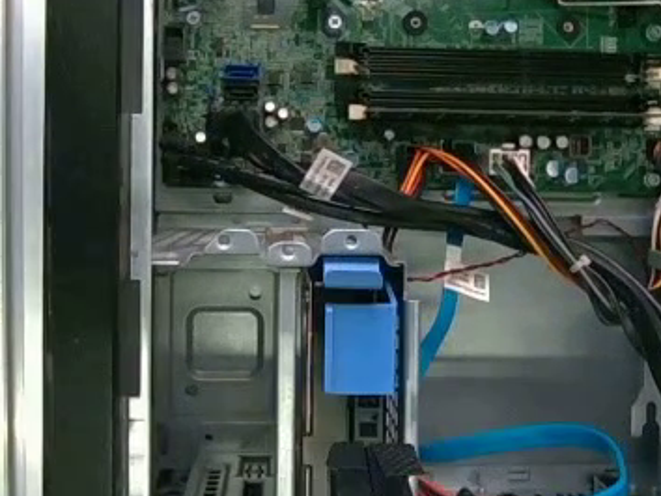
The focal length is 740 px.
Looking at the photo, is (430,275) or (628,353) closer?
(430,275)

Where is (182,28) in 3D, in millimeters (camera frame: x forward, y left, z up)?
(331, 68, 100)

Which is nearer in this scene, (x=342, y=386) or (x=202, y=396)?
(x=342, y=386)

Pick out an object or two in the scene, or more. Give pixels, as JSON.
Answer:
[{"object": "loose blue cable", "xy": [521, 437]}]

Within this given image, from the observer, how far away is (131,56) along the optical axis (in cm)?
19.3

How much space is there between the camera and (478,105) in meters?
0.341

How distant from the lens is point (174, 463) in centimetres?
37.1

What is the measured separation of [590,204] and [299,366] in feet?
0.683

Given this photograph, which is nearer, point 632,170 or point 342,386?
point 342,386

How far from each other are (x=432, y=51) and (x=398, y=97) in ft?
0.094

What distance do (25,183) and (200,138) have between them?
0.097m

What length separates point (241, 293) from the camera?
1.206 ft

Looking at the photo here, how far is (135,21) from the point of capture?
7.59 inches

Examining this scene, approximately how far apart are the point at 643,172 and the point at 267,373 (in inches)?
8.25

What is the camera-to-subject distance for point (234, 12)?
34.1 centimetres

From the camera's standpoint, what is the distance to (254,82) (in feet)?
1.113

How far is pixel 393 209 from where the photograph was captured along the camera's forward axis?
0.290 m

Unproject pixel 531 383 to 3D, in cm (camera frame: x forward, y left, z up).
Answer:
(38.5, -10.2, -6.8)
